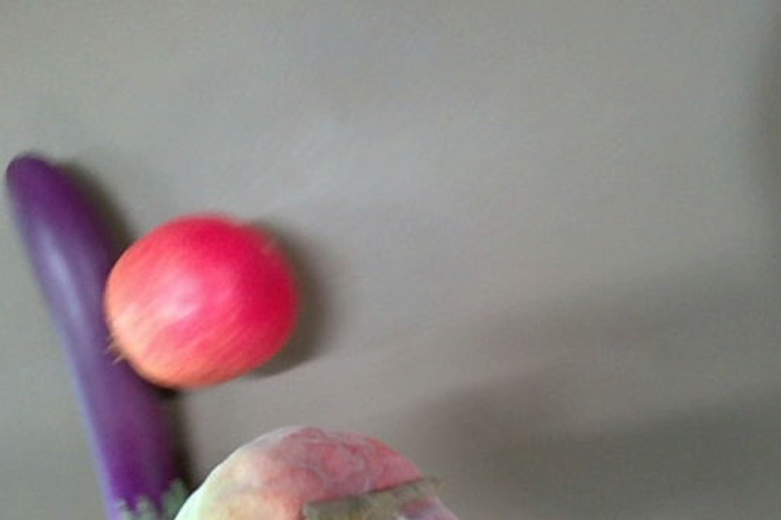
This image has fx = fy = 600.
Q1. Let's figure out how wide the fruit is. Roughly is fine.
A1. 8 centimeters.

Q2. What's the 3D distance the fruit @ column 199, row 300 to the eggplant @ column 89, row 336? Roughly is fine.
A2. 8 centimeters.

